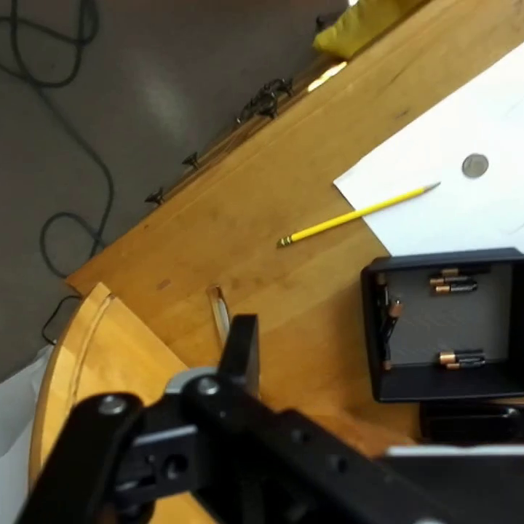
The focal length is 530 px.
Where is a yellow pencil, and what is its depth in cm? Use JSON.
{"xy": [413, 193], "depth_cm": 52.4}
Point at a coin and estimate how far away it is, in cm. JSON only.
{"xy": [474, 166], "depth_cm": 50.7}
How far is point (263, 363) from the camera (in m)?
0.644
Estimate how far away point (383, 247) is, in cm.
55.8
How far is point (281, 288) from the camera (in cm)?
59.3
